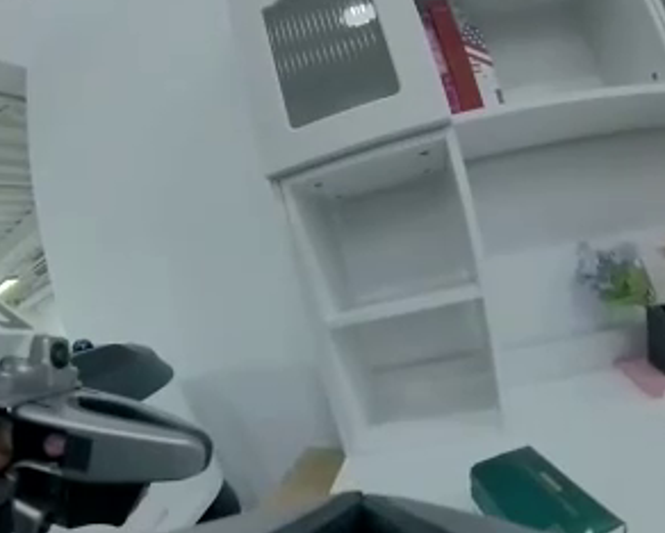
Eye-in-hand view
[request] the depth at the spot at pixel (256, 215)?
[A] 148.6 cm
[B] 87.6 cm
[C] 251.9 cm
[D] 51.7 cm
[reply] [B] 87.6 cm
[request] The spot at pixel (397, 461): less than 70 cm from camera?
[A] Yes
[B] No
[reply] [A] Yes
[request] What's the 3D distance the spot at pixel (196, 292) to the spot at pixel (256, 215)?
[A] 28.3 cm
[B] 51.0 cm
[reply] [A] 28.3 cm
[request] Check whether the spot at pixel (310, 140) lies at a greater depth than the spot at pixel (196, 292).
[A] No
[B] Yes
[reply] [A] No
